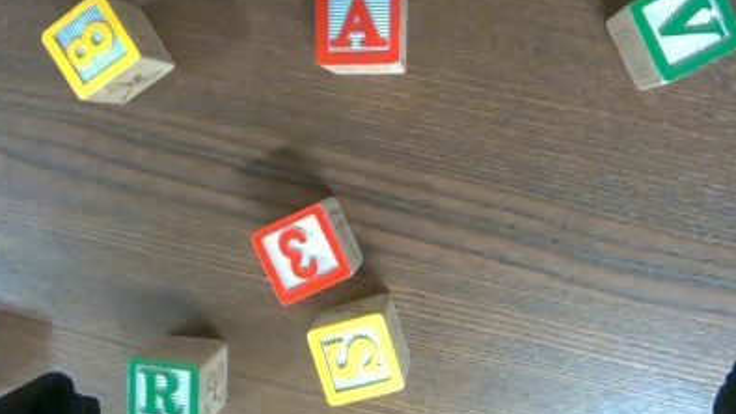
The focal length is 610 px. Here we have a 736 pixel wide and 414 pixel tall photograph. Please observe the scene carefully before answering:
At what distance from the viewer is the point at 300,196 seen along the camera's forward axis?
0.836 feet

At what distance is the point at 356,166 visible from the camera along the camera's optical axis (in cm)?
25.0

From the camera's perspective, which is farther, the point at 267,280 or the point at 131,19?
the point at 267,280

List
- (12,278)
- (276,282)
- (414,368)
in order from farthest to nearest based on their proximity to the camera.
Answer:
(12,278), (414,368), (276,282)

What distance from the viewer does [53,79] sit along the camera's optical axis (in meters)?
0.26

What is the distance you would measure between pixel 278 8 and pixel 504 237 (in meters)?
0.13

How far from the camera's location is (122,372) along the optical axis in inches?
10.86

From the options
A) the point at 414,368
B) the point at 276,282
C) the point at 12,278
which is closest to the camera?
the point at 276,282

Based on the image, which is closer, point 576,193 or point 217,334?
point 576,193

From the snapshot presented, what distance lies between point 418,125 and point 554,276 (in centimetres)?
8.2

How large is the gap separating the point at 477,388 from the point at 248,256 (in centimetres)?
11.2

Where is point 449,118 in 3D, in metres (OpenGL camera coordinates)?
(0.033, 0.036, -0.243)

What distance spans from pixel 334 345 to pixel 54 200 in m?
0.14

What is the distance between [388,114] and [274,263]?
7.5 cm

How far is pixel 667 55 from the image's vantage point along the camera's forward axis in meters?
0.20

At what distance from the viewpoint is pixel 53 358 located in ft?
0.92

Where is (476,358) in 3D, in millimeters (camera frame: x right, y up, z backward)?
(45, -63, -253)

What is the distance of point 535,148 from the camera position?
240 millimetres

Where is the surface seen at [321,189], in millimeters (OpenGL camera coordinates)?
(-19, 8, -253)

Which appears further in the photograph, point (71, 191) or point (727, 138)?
point (71, 191)

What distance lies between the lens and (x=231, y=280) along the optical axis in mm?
263

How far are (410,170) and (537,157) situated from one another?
0.05 m

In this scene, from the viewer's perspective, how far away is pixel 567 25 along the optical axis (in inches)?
9.16
